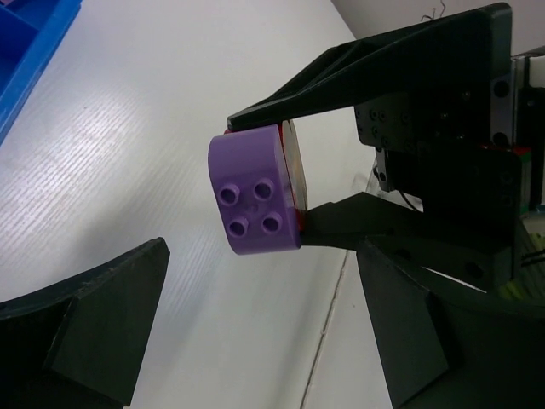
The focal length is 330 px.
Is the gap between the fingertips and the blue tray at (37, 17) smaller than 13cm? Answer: No.
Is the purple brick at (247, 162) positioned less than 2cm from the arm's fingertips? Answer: No.
